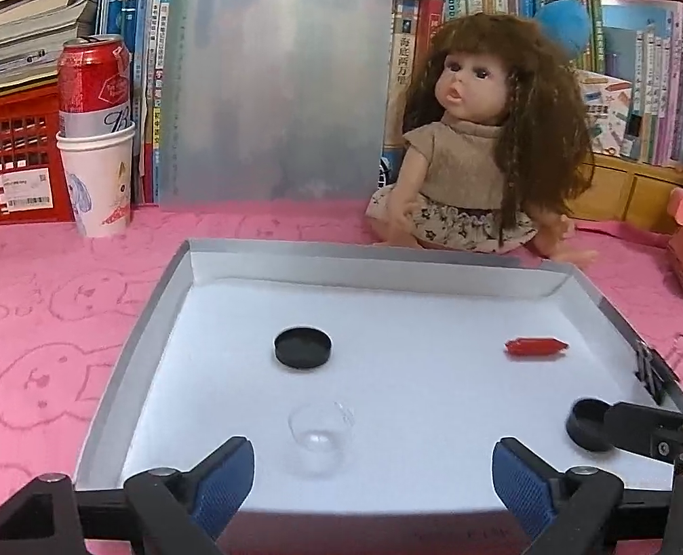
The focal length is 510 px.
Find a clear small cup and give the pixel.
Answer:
(320, 438)

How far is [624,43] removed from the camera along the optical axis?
19.82 inches

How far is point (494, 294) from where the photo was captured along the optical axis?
0.377 metres

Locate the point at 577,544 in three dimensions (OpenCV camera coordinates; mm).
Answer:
(36, 41, 64)

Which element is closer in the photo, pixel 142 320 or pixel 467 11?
pixel 142 320

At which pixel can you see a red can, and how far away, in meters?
[94,83], 0.362 meters

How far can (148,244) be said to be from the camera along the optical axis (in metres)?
0.423

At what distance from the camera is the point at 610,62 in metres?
0.533

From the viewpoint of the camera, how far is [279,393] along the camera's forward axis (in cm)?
26.4

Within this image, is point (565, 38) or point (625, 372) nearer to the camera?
point (625, 372)

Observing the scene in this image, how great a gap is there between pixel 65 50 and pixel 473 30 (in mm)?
342

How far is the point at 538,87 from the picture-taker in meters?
0.376

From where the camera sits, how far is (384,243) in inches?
16.78

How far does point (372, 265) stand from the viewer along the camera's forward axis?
0.366 meters

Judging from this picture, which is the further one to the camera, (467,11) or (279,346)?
(467,11)

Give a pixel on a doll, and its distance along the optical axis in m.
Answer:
[481,146], 0.428 m

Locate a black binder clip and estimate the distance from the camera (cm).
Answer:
(652, 371), 25.4 cm

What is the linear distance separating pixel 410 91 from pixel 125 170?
10.76 inches

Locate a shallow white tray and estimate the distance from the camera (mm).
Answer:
[154, 330], 274 mm

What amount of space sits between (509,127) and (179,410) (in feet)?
1.131

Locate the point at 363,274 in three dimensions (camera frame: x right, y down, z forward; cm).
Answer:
(1.6, -0.2, 36.8)

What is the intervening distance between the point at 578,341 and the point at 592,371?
32mm
